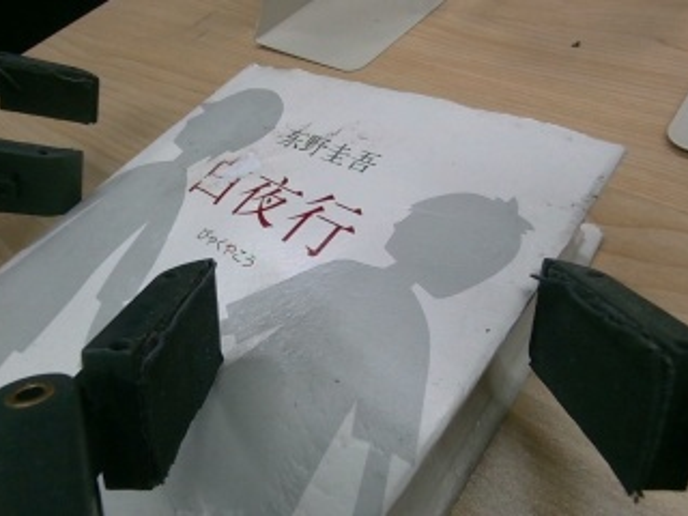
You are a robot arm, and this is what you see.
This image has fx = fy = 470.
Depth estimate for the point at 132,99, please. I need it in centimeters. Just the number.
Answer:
28.8
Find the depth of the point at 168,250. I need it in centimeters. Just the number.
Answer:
13.0
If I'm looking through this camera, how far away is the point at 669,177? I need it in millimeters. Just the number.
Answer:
158
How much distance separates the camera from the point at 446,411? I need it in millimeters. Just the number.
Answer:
82
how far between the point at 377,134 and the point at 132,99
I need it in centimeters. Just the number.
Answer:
21.3
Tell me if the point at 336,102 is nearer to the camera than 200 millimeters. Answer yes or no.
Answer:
Yes
